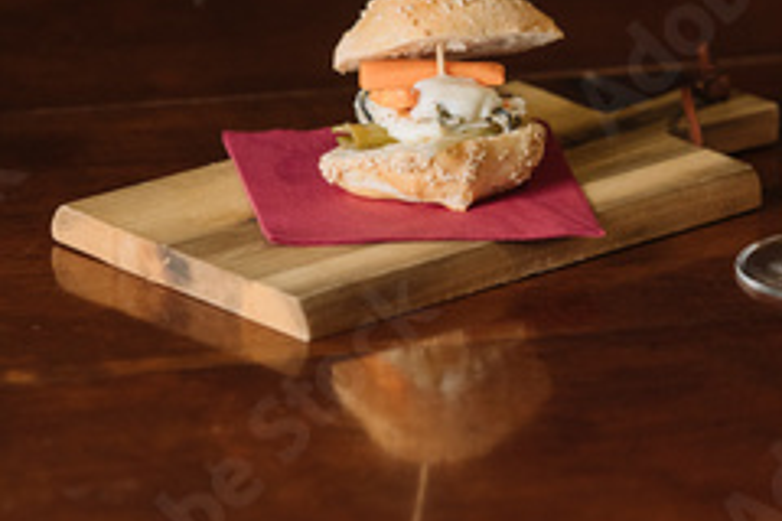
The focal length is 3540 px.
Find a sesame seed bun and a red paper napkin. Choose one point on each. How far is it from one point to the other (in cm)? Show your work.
Sesame seed bun: pixel (444, 17), depth ≈ 124.8 cm
Red paper napkin: pixel (366, 219), depth ≈ 123.7 cm
Offset across the image ≈ 7.6 cm
Depth offset = 124.8 − 123.7 = 1.1 cm
Straight-line distance = √(offset across the image² + depth offset²) = √(7.6² + 1.1²) = 7.7 cm
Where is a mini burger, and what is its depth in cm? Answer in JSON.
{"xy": [438, 89], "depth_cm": 125.1}
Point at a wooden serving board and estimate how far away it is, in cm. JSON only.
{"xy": [418, 275], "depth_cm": 120.0}
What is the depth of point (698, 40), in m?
1.484
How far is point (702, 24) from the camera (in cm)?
150.8
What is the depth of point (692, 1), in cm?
154.6
